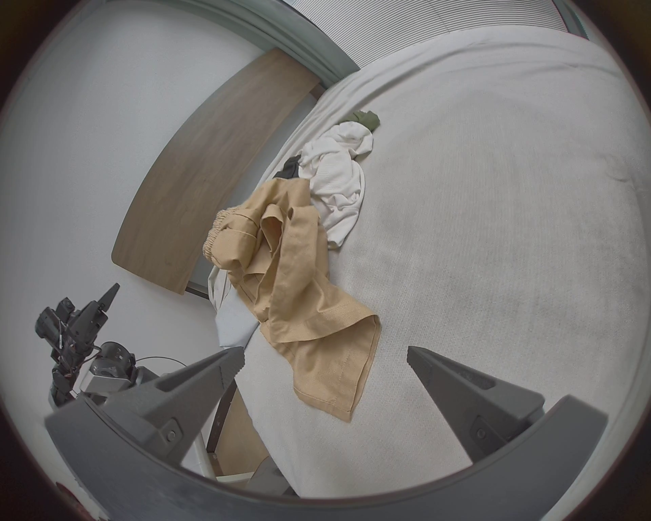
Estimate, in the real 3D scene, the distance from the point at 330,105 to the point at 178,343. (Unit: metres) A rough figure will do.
1.35

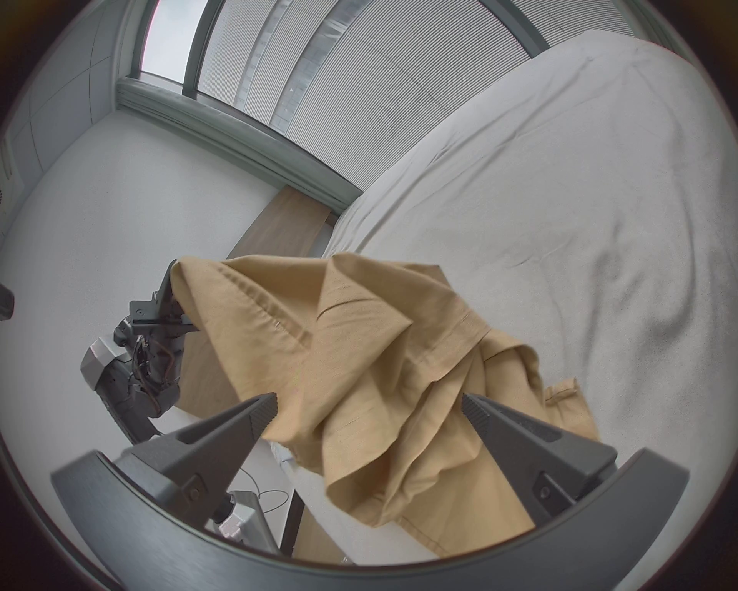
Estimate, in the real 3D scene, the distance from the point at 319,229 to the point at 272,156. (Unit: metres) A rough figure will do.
0.58

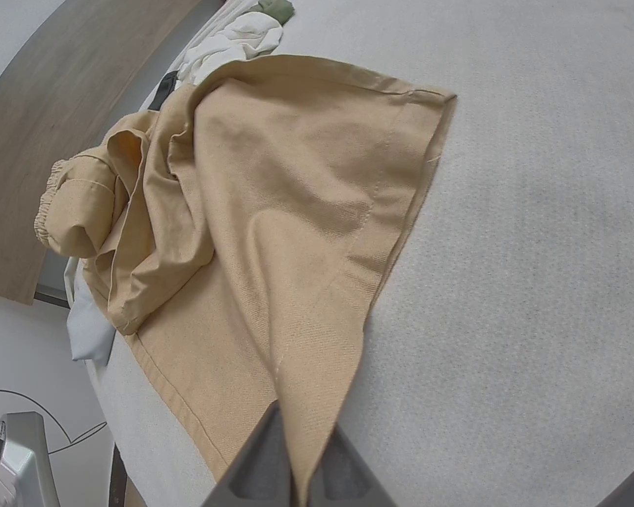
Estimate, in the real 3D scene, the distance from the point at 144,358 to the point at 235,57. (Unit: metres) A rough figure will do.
0.31

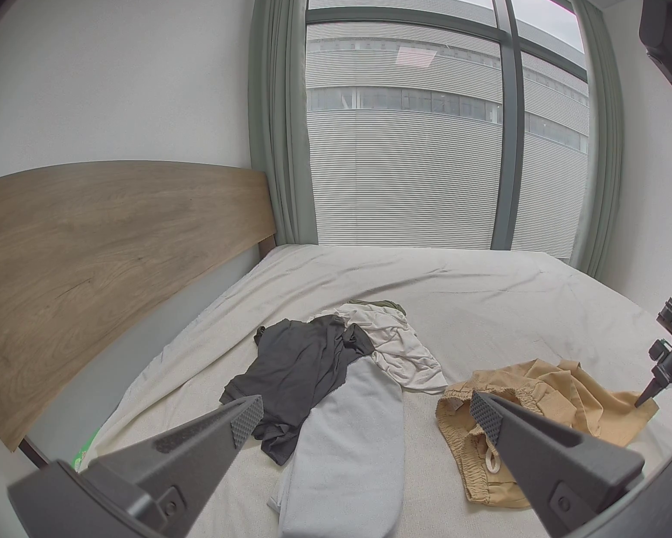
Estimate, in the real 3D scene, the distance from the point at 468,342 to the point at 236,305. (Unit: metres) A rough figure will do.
0.71

